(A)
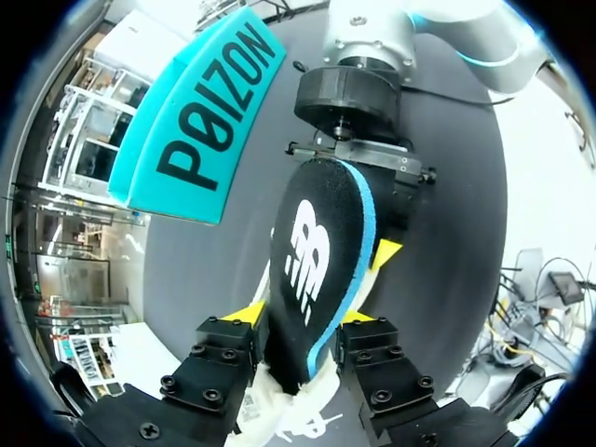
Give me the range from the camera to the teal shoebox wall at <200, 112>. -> About 20.9 centimeters.
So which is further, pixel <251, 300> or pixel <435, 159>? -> Pixel <251, 300>.
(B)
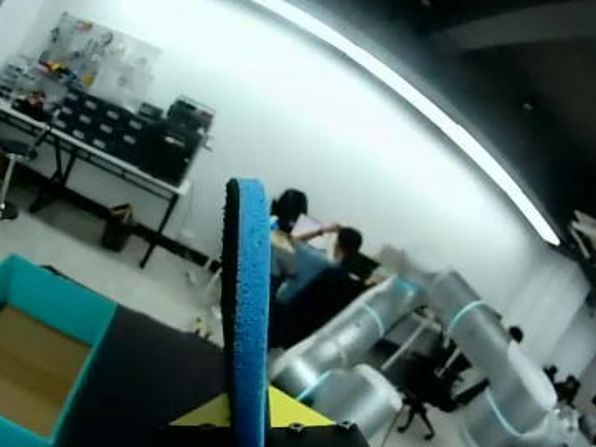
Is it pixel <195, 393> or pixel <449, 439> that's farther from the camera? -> Pixel <449, 439>.
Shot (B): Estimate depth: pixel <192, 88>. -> About 285.6 centimeters.
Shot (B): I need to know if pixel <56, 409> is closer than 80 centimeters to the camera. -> Yes.
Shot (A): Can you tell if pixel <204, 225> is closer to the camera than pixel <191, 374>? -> No.
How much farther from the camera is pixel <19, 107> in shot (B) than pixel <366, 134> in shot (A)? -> 208.1 centimeters.
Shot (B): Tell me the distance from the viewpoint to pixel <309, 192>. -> About 333.1 centimeters.
